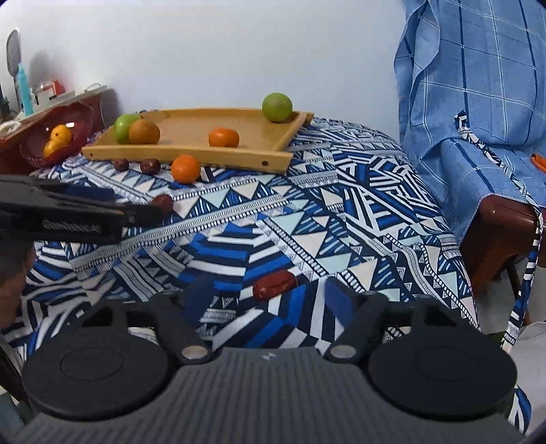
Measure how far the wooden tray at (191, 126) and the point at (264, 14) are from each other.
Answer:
I'd say 38.3 centimetres.
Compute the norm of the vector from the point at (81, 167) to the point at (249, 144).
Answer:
I'd say 30.7 centimetres.
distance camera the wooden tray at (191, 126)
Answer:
Around 45.4 centimetres.
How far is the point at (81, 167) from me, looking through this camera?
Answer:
Depth: 35.6 centimetres.
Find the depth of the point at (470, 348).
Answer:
Roughly 4.5 centimetres from the viewpoint.
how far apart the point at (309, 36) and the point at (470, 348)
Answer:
Somewhere around 69.3 centimetres.
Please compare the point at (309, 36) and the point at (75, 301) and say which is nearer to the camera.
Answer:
Going with the point at (75, 301).
